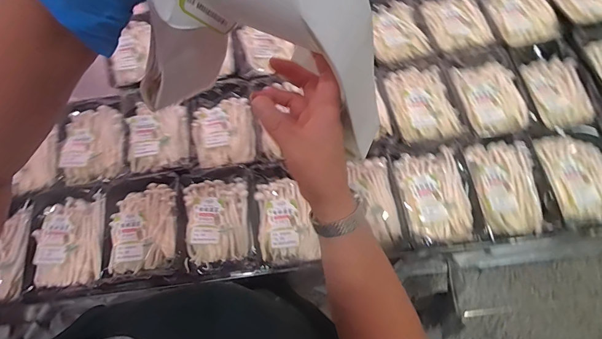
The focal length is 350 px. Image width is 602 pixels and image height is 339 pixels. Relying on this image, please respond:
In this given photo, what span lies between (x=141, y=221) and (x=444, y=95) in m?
0.570

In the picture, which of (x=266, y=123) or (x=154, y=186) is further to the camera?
(x=154, y=186)

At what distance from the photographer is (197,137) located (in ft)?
2.078

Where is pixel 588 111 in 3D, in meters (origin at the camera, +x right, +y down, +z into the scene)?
(0.501, -0.101, 0.619)

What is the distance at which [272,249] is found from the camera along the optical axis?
55.0cm

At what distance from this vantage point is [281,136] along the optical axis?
0.291 meters

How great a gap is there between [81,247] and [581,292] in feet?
5.640

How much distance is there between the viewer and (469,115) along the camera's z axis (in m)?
0.625

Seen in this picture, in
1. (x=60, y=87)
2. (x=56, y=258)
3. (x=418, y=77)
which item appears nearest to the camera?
(x=60, y=87)

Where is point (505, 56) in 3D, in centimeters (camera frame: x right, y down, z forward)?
(38.2, -21.1, 66.1)

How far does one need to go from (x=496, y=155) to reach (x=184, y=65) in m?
0.531

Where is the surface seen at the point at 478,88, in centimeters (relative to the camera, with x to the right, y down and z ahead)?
(32.0, -14.7, 64.1)

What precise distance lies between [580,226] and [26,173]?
3.081 feet

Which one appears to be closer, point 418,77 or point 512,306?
point 418,77

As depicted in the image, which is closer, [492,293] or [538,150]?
[538,150]

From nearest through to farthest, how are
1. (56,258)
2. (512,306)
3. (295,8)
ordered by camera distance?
(295,8) < (56,258) < (512,306)

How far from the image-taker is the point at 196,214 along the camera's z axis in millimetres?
577

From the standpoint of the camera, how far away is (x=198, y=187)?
599 millimetres

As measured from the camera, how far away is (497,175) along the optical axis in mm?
582

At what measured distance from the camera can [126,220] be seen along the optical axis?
57.6cm

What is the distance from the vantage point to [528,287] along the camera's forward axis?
1.404 m

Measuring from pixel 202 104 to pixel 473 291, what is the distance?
126.6 cm

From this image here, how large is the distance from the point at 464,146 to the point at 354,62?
396 millimetres
